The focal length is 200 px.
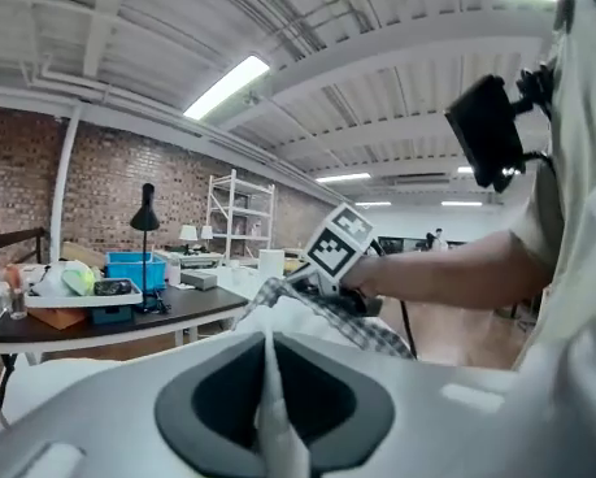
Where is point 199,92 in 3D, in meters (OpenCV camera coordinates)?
(-1.269, -2.024, 2.082)

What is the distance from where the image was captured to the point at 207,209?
301.8cm

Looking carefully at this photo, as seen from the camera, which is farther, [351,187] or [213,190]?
[351,187]

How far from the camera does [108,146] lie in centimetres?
167.1

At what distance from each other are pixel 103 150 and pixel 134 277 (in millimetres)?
2314

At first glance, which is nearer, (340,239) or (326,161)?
(340,239)

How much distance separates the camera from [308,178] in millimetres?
4640

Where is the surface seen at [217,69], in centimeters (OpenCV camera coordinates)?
(-71.1, -166.2, 143.6)

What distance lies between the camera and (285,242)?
4802 millimetres

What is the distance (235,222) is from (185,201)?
1.052 metres

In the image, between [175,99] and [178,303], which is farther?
[175,99]

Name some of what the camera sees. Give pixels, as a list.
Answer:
- pillowcase (375,333)

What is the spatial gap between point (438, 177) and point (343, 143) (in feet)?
10.012

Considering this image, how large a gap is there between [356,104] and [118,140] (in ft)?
10.966

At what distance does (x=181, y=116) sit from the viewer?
6.739 feet

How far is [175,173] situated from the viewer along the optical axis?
8.296ft

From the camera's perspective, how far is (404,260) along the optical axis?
25.7 cm

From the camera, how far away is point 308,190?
5486mm
